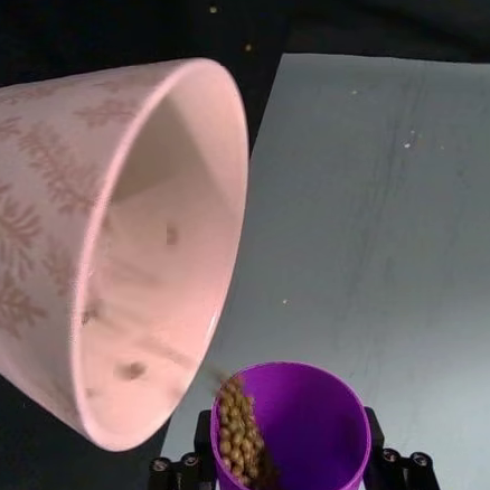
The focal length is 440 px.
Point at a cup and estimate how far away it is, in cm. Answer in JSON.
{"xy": [71, 207], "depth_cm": 9.8}
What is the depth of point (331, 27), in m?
0.731
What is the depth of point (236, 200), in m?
0.211
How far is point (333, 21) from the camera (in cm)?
73.0
